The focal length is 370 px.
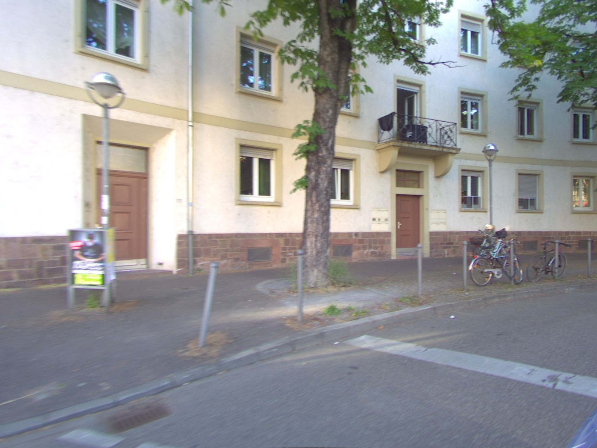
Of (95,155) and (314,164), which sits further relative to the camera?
(95,155)

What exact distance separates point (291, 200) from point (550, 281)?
23.3 ft

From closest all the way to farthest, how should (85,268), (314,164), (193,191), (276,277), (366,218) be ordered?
(85,268), (314,164), (276,277), (193,191), (366,218)

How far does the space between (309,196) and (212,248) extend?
361 cm

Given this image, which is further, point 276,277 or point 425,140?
point 425,140

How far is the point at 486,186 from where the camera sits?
14.9m

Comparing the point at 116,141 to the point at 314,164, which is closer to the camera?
the point at 314,164

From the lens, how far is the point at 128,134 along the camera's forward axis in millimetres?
9079

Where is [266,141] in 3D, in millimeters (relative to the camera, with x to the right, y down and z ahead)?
(-927, -2315, 10831)

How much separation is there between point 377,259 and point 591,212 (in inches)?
433

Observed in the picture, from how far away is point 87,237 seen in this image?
5900 millimetres

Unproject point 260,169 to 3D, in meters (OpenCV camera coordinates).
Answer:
(-1.17, -1.62, 11.42)

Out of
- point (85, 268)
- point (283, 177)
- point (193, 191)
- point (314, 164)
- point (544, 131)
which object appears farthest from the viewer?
point (544, 131)

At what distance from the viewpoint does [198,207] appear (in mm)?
9723

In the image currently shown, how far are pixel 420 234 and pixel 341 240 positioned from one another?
12.5 ft

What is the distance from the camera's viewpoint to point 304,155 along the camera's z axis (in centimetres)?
778

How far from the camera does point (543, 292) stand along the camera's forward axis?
8033 mm

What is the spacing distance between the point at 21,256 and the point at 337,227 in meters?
8.18

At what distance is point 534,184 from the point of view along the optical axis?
51.5 ft

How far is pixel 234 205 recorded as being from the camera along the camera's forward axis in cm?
1033

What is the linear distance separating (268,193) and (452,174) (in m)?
7.58

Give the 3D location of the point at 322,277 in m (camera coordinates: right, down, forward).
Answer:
(0.48, 1.04, 7.50)

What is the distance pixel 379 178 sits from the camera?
42.6 ft
